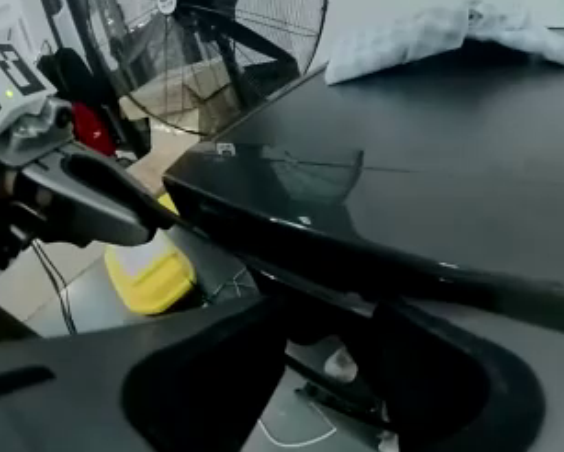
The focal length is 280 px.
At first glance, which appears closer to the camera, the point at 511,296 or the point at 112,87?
the point at 511,296

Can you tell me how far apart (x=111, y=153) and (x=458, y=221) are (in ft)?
10.292

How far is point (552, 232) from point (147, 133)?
3134 mm

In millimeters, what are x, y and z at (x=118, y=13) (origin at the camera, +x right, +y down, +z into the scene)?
(-1329, -1495, 1620)

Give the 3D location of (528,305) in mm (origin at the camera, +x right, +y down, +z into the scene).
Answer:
(75, 30, 67)

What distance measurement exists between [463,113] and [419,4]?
664 mm

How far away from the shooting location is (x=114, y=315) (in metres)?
0.786

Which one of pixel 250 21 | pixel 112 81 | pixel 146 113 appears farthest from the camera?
pixel 112 81

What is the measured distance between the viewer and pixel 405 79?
0.705 ft

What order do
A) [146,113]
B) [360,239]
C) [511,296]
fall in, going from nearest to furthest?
[511,296] → [360,239] → [146,113]

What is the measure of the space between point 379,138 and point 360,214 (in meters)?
0.051

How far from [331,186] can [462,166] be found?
6.3 centimetres

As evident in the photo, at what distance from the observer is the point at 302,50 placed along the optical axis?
0.568 meters

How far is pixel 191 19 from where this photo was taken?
598 millimetres

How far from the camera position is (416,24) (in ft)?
0.621

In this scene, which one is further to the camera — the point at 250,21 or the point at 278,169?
the point at 250,21

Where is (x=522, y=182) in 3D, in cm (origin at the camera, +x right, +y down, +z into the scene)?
(11.0, -1.5, 9.8)

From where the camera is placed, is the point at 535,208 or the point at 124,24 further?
the point at 124,24

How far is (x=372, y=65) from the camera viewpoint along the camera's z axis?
23.7 centimetres

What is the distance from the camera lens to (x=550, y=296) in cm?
6.1

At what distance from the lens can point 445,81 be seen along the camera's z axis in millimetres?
186

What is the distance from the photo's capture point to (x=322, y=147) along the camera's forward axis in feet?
0.490

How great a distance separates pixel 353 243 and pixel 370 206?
0.018m
